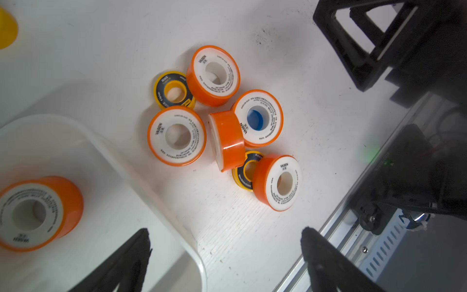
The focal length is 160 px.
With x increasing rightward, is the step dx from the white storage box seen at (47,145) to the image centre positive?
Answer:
yes
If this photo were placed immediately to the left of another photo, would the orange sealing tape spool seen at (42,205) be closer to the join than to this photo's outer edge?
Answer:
no
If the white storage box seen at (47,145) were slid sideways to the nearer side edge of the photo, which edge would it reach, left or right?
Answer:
left
